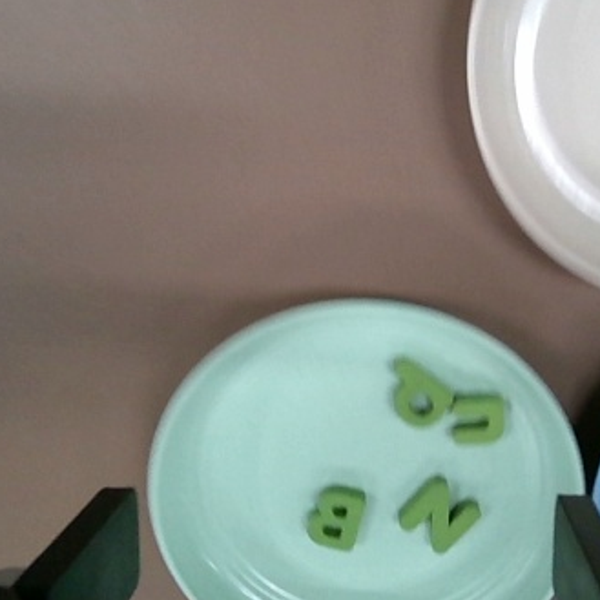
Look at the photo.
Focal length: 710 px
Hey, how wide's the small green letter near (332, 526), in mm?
Something like 22 millimetres.
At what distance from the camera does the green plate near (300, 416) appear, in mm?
Roughly 335 millimetres from the viewpoint.
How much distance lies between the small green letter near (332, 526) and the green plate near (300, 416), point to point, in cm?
About 6.0 centimetres, straight-line.
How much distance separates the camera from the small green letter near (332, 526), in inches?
Close to 13.7 inches.
